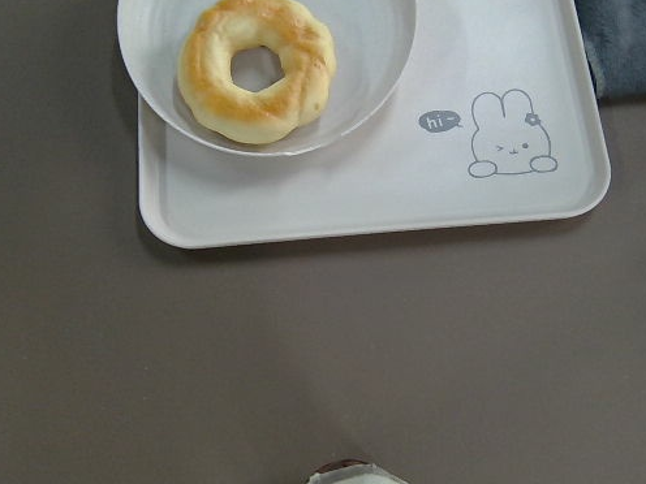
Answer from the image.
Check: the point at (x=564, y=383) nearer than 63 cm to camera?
Yep

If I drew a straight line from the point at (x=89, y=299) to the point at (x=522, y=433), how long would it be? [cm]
Somewhere around 28.0 cm.

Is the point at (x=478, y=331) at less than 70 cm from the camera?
Yep

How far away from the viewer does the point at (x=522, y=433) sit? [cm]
It's 35.7 cm away.

